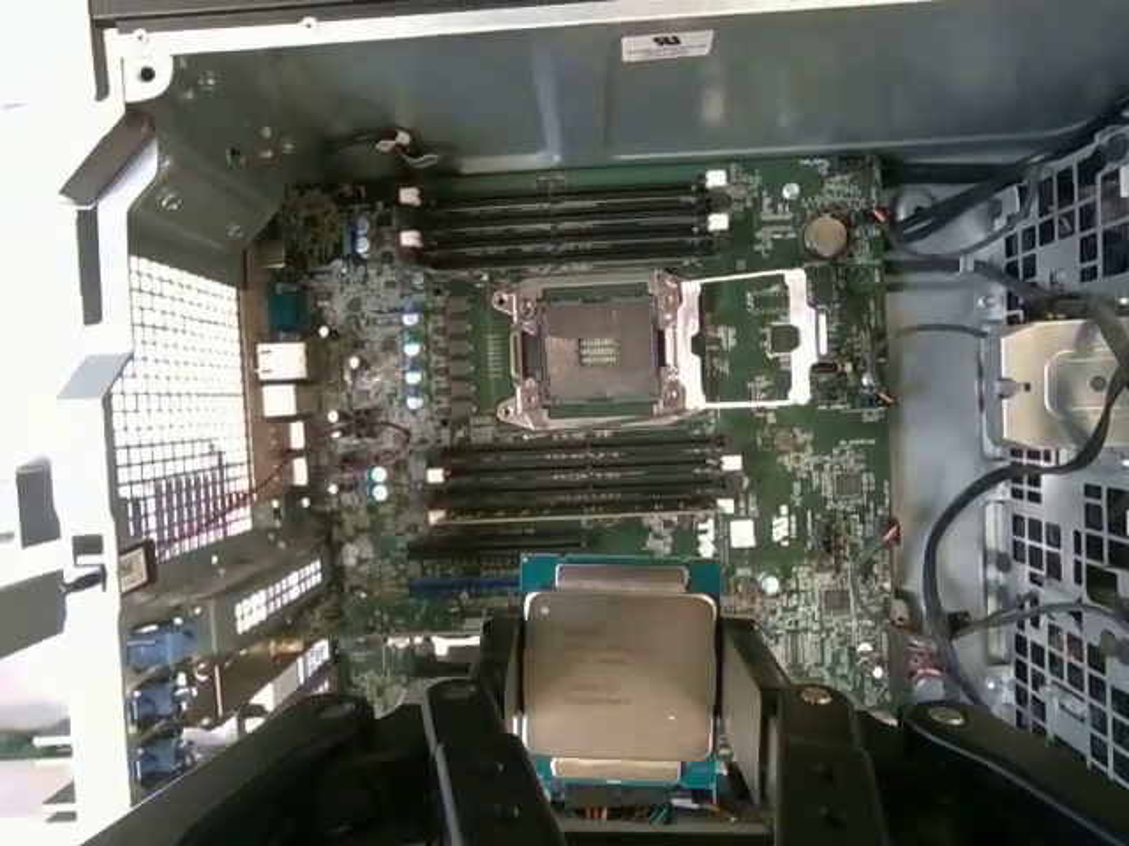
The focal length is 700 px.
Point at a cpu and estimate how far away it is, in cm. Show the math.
Location: (621, 684)
Edge pixels: (612, 781), (617, 559)
Apparent size = √((617 − 612)² + (781 − 559)²) = 222 px
Real size ≈ 5.0 cm
Distance from the camera = focal length × real size / apparent size = 700 × 5.0 / 222 = 15.8 cm
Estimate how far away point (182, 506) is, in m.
0.266
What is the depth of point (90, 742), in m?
0.210
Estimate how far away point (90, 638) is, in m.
0.209
